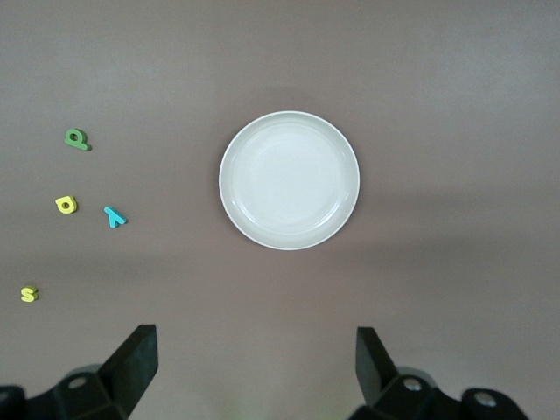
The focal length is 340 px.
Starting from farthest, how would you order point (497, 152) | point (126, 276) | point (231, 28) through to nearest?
point (126, 276)
point (497, 152)
point (231, 28)

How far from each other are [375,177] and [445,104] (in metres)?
0.139

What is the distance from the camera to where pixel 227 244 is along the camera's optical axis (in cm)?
52.6

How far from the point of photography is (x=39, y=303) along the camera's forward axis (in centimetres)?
55.2

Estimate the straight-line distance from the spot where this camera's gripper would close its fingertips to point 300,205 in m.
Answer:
0.352

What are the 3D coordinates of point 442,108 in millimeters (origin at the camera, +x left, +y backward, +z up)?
(-226, -475, 146)

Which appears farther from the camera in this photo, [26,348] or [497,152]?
[26,348]

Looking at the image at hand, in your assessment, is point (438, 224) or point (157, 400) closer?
point (438, 224)

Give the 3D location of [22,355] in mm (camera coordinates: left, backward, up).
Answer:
(446, -576, -248)

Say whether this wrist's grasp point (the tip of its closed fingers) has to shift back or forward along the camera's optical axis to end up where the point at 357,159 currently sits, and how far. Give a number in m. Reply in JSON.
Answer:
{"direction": "forward", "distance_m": 0.329}

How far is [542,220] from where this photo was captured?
1.688ft

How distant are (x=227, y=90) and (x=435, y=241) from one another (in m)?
0.383

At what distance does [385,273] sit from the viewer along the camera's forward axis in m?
0.536

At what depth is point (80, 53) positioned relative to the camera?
458 mm

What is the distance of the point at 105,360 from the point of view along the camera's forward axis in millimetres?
579

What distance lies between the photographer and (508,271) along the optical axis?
0.534m

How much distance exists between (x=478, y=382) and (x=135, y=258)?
617 mm

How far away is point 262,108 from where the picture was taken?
477 millimetres

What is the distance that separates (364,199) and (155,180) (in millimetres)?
313

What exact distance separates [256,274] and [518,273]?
417 mm

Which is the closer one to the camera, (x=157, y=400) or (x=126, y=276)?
(x=126, y=276)

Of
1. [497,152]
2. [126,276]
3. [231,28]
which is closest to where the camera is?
[231,28]

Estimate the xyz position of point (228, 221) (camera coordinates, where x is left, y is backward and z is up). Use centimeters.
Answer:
(8.1, -51.7, -1.6)

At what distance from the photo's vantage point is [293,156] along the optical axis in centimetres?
48.8

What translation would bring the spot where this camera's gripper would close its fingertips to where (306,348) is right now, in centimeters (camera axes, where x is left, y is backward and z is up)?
(-5.2, -40.7, -17.2)

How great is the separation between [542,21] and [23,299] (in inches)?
34.01

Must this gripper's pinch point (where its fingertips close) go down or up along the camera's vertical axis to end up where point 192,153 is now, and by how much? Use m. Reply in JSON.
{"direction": "up", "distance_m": 0.144}
